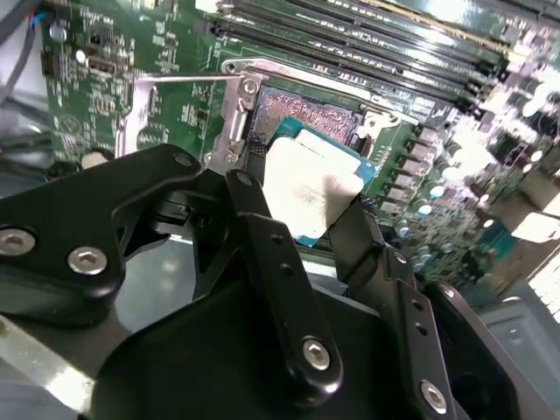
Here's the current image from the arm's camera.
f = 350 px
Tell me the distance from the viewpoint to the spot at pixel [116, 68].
0.172 m
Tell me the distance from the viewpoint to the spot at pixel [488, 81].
0.173 m
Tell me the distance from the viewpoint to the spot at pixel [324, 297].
0.086 m
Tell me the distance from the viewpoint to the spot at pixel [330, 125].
0.196 m
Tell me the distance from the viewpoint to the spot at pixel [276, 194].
0.150 m
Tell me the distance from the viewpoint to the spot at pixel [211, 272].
0.097 m
